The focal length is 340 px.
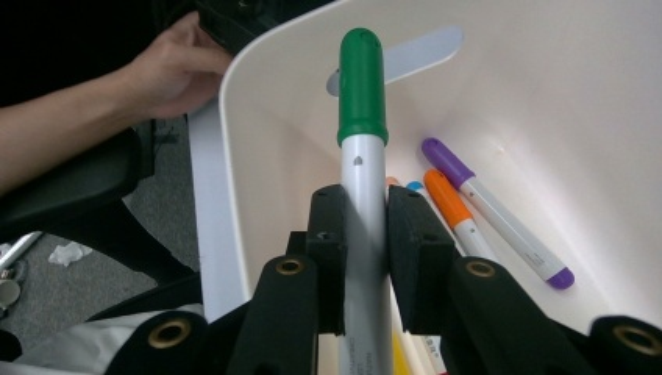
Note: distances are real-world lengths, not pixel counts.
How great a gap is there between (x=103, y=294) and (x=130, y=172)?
97.1 centimetres

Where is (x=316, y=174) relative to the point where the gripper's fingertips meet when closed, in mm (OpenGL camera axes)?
(-19, 16, -127)

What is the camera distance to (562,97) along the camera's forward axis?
0.200 m

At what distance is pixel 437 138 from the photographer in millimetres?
263

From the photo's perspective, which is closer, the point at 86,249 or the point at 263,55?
the point at 263,55

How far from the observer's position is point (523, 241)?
0.729ft

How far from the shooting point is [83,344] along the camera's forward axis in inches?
14.20

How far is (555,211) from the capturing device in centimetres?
23.1

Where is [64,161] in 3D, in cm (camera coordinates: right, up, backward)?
(-25.1, 2.4, -31.8)

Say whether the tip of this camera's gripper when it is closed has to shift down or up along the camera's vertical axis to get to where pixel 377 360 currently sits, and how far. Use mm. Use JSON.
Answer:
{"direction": "down", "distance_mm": 35}

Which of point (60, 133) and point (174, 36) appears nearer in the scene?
point (174, 36)

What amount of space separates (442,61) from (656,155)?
116mm

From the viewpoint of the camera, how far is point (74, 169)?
1.030 feet

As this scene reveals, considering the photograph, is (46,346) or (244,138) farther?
(46,346)

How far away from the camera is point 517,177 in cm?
24.9

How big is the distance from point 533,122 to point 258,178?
0.633ft

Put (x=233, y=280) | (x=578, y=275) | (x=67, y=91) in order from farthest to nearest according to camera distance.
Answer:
1. (x=67, y=91)
2. (x=233, y=280)
3. (x=578, y=275)

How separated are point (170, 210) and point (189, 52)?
100.8 centimetres

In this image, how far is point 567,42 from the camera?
0.585ft

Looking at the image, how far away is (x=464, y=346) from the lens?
6.4cm

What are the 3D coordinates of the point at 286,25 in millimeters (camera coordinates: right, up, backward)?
(-21, 77, -161)

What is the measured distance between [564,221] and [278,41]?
0.214m

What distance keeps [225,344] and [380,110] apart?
85mm

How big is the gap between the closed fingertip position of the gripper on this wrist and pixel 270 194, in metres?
0.064

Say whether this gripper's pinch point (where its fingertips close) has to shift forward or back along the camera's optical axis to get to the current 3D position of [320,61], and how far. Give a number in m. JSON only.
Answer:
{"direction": "forward", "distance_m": 0.071}

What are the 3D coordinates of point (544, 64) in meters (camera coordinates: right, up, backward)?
(0.125, 0.072, -0.197)

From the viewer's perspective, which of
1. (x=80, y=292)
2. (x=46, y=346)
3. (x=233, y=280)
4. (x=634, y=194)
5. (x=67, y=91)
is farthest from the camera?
(x=80, y=292)
